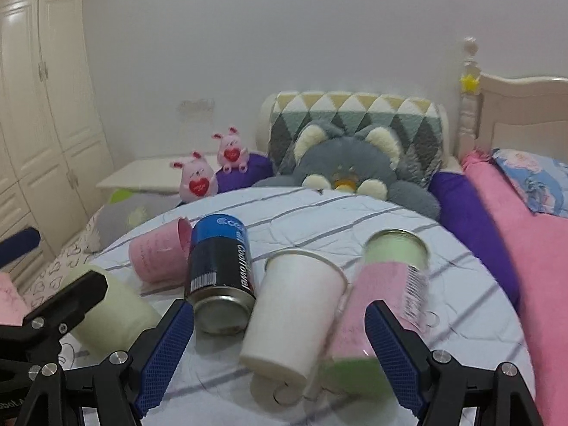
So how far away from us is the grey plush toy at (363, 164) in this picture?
The camera is 0.79 m from the grey plush toy at (363, 164).
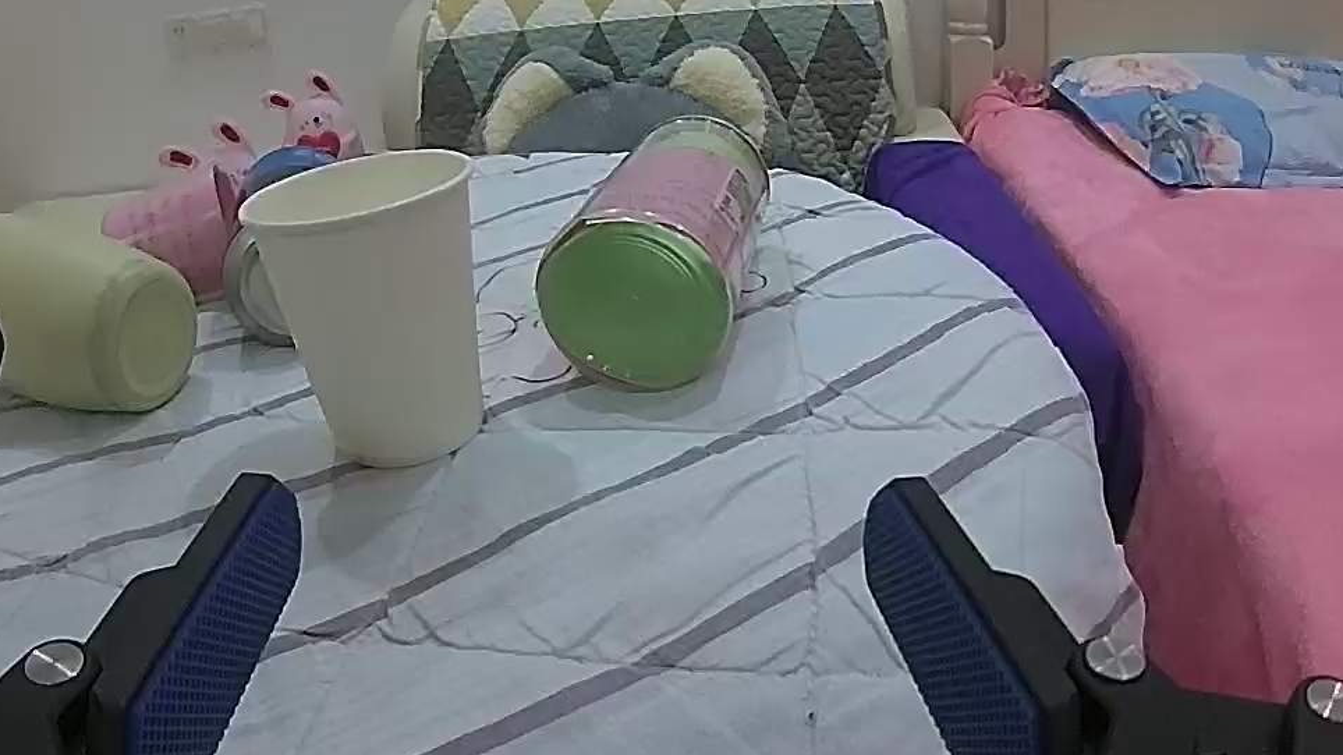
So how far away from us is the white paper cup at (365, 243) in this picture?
The camera is 0.23 m from the white paper cup at (365, 243).
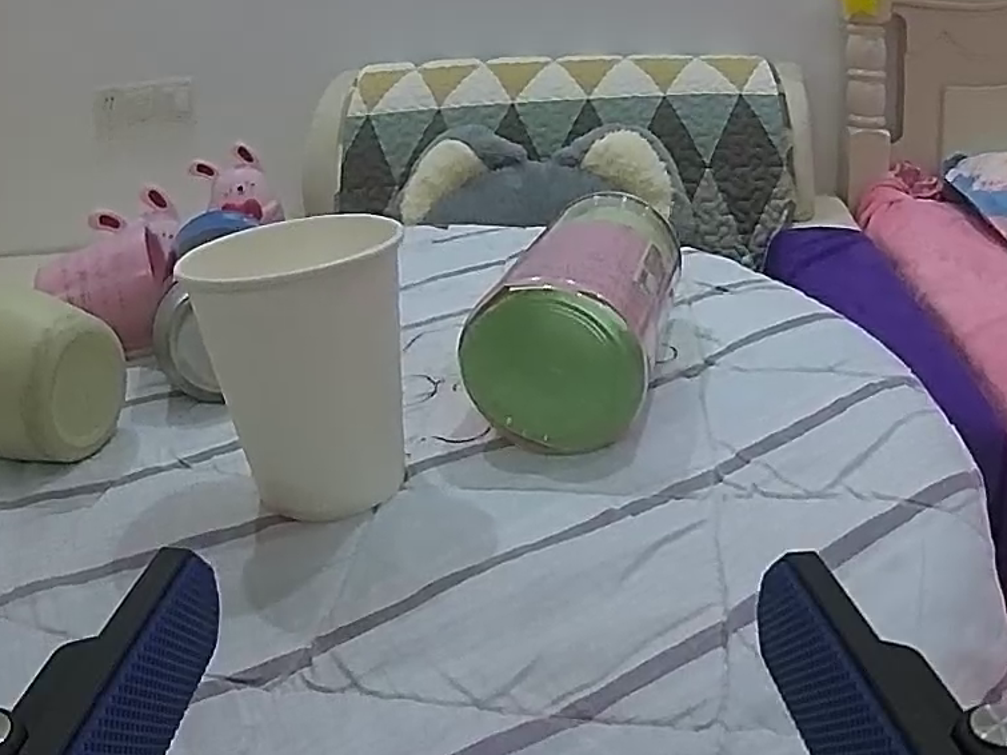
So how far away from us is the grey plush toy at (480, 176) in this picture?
The camera is 1.07 m from the grey plush toy at (480, 176).
